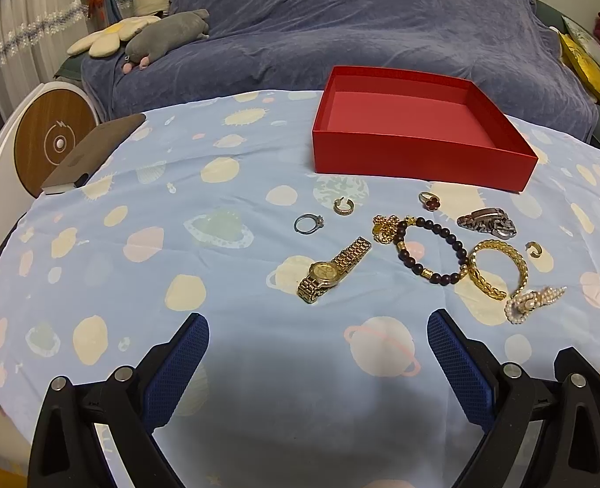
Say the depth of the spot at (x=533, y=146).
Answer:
297 millimetres.
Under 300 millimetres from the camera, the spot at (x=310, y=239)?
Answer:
Yes.
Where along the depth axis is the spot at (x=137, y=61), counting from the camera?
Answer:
813 millimetres.
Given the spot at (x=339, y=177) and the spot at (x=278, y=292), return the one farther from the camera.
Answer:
The spot at (x=339, y=177).
